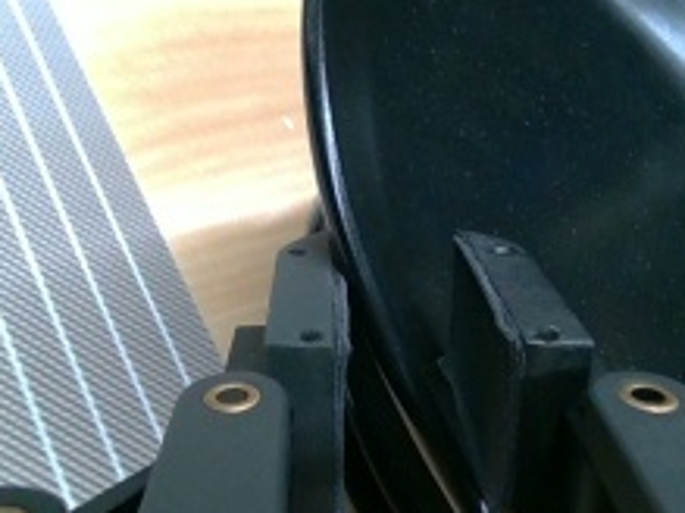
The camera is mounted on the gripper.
<question>I'm checking: the spot at (649,73) further than 0.5 metres from the camera? Yes or no?</question>
<answer>no</answer>
<question>Of the spot at (627,167) and the spot at (480,401), which sits deeper in the scene? Answer in a sentence.</question>
<answer>It's the spot at (627,167).</answer>
<question>If I drew a straight line from the spot at (89,273) to the spot at (376,198), how long would it be? (in m) Tell me briefly.</question>
<answer>Just about 0.096 metres.</answer>
<question>Would you say the spot at (376,198) or the spot at (89,273) is farther from the camera? Answer in a sentence.</question>
<answer>The more distant is the spot at (89,273).</answer>
<question>please estimate depth for the spot at (502,448)
(in m) Answer in a sentence.</question>
<answer>That's 0.080 metres.</answer>
